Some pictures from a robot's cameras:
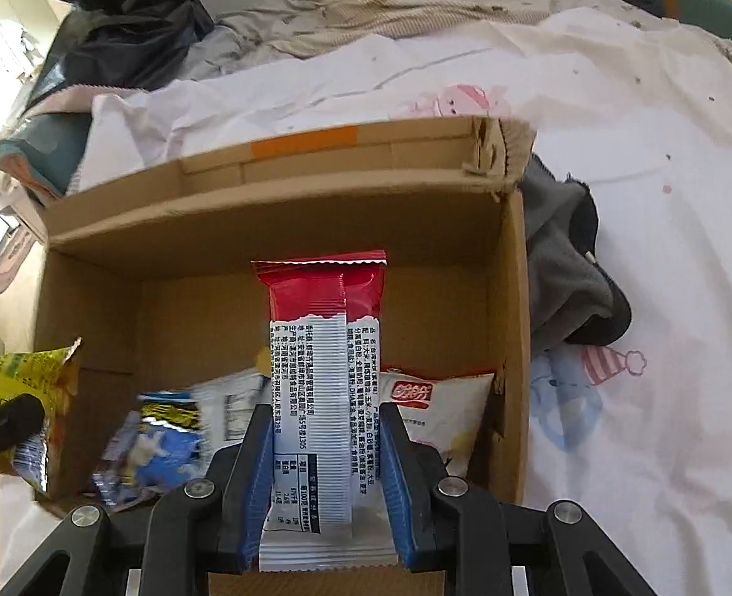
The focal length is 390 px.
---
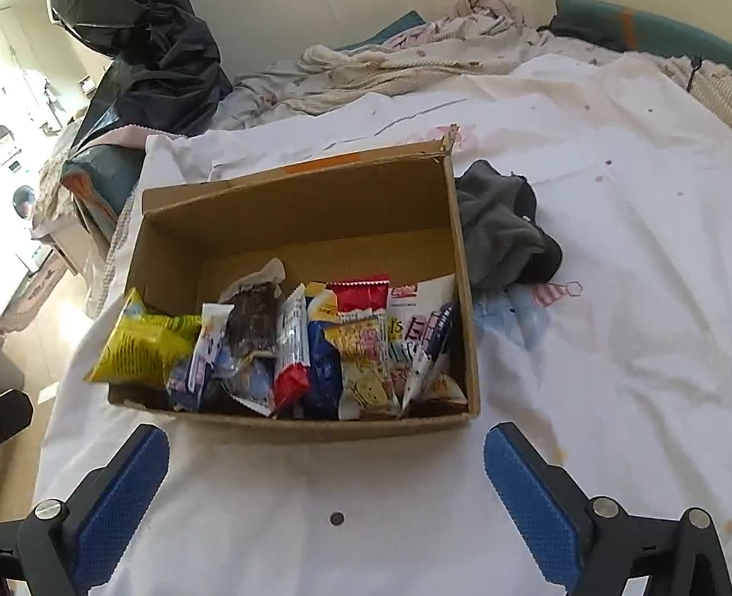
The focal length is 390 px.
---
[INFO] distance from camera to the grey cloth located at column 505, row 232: 34 cm
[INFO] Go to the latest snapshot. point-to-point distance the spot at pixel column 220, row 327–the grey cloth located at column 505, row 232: 26 cm
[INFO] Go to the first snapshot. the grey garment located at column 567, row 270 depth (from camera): 22 cm
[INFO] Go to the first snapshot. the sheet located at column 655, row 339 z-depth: 22 cm
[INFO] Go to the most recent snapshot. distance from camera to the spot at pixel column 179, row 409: 26 cm
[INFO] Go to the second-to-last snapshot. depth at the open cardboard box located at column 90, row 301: 23 cm
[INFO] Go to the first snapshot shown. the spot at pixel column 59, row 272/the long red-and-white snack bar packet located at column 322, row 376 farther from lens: the spot at pixel column 59, row 272
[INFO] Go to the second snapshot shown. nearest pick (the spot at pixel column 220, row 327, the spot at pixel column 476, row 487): the spot at pixel column 476, row 487
